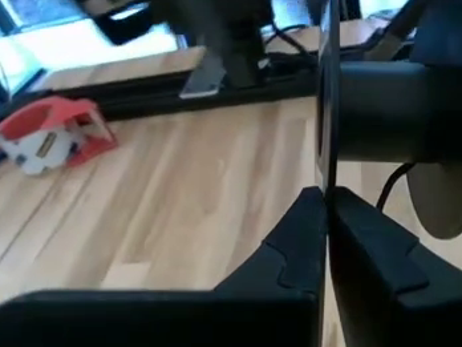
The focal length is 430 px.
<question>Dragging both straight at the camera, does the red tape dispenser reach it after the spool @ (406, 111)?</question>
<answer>yes</answer>
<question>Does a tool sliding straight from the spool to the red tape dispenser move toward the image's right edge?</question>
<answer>no</answer>
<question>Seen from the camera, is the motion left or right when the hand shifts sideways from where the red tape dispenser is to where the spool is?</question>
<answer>right</answer>
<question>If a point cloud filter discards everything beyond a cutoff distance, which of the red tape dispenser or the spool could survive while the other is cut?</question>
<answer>the spool</answer>
